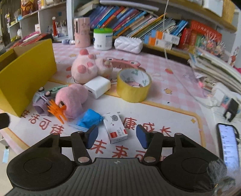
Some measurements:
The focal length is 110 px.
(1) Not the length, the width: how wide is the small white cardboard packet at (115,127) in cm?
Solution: 3.0
